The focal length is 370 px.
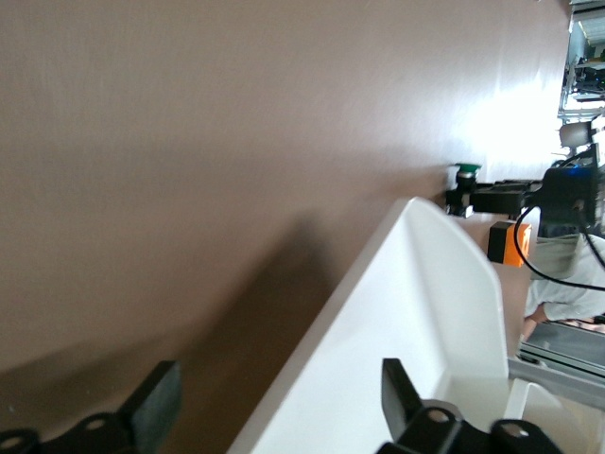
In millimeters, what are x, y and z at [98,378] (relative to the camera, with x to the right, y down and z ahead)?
(-110, 78, 193)

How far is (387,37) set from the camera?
1.168 feet

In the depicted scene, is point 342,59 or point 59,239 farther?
point 342,59

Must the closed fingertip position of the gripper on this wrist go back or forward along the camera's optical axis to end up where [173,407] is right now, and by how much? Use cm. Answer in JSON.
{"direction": "back", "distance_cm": 1.9}

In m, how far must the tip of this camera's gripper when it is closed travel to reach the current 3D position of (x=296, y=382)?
0.023

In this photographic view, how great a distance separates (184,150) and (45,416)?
0.151m

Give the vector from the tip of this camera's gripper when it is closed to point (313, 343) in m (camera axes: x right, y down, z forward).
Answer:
(0.015, -0.002, 0.031)

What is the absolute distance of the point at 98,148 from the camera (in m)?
0.176

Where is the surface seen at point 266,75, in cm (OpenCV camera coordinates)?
(-2.7, -10.6, 24.9)

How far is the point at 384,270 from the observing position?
277 millimetres

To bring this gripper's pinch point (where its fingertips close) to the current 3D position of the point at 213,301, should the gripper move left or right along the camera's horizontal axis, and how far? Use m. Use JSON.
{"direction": "left", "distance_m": 0.051}

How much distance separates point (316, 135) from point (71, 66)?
0.177m

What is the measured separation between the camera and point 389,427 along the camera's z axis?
136mm

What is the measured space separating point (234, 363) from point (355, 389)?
0.096m

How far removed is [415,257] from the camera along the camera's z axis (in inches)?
11.93

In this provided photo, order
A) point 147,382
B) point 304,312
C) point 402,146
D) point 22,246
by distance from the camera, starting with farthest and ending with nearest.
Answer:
point 402,146 > point 304,312 > point 22,246 > point 147,382

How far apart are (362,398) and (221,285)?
149 millimetres

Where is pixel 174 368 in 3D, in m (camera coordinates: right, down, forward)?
(-0.053, 0.055, 0.147)

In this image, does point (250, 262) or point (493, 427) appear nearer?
point (493, 427)

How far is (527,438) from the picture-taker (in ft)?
0.306

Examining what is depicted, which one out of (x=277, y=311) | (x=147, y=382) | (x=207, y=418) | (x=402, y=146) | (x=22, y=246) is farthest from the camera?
(x=402, y=146)

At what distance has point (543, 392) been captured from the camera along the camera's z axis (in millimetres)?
330

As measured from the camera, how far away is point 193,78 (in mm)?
208

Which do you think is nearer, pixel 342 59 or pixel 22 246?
pixel 22 246

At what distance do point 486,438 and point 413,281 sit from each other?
218mm

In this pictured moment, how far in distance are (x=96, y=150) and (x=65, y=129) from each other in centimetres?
1.6

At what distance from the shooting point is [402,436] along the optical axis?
0.096 meters
